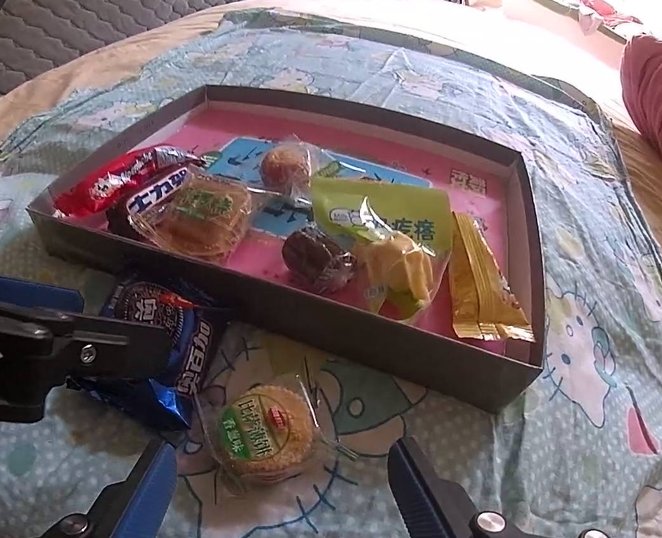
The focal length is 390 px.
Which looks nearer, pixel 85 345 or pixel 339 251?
pixel 85 345

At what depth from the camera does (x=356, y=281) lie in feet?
0.599

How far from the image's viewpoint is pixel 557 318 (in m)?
0.209

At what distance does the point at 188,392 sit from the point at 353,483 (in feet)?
0.259

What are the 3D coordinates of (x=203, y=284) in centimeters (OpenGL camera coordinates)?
(-5.8, -0.6, -17.1)

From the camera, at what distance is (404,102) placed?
404mm

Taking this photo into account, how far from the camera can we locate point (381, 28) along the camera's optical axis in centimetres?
59.1

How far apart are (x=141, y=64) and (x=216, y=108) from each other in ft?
0.821

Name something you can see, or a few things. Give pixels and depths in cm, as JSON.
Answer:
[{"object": "biscuit", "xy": [268, 433], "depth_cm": 12.8}]

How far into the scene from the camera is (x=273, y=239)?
0.726ft

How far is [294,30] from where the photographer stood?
603 millimetres

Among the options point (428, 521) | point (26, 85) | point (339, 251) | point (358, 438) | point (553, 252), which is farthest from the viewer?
point (26, 85)

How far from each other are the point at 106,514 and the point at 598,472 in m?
0.204

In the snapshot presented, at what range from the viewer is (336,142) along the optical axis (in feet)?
1.039

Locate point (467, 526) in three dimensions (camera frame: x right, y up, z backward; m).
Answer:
(0.032, -0.054, -0.068)

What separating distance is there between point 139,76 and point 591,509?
61.1cm

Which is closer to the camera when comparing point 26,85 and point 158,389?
point 158,389

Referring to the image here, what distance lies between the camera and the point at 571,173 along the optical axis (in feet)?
1.181
